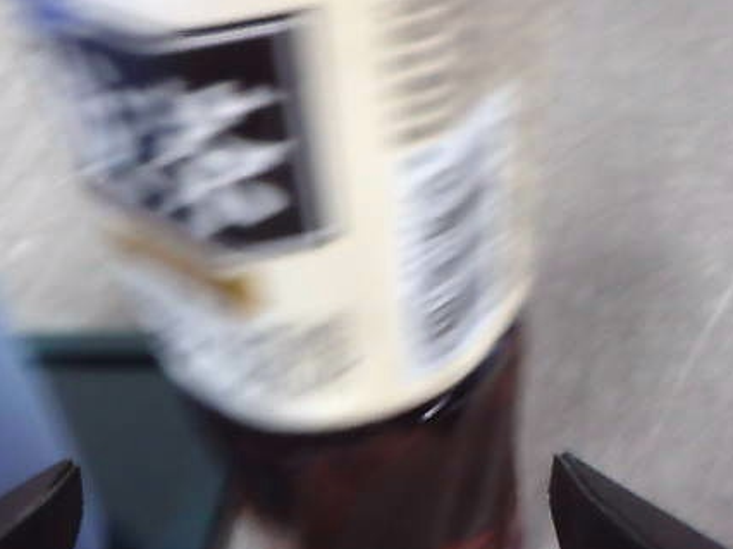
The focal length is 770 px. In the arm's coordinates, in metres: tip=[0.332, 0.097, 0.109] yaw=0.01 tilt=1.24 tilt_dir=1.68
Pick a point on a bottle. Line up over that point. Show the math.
Bottle: pixel (295, 71)
Spot straight below the gripper: (321, 483)
Offset right in the image: about 0.014 m (measured in the arm's xy plane; from this camera angle, the point appears left of the landing spot)
Offset up in the image: about 0.001 m
Image right, in the arm's axes = (cos(yaw), sin(yaw)) = (cos(0.01), sin(0.01)) = (1.000, 0.010)
Image up, in the arm's axes = (-sin(yaw), cos(yaw)) = (-0.010, 1.000)
Move = offset right * image right + offset up * image up = 0.014 * (1.000, 0.010) + 0.001 * (-0.010, 1.000) = (0.014, 0.001) m
New position = tip + move = (0.332, 0.097) + (0.014, 0.001) = (0.346, 0.098) m
Distance to move = sqrt(0.014^2 + 0.001^2) = 0.014 m
Already lined up (within 0.02 m)? 0.014 < 0.02, so yes
